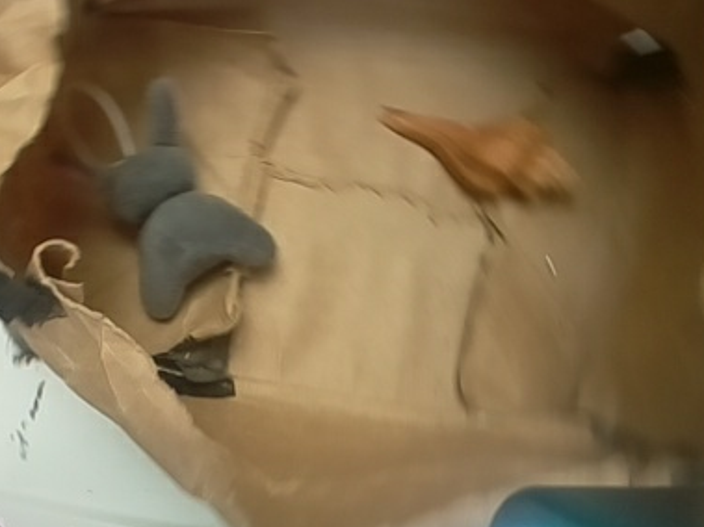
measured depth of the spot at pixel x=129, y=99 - 11.2 inches
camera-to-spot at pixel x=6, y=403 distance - 9.6 inches
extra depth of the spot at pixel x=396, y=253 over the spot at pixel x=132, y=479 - 1.7 inches
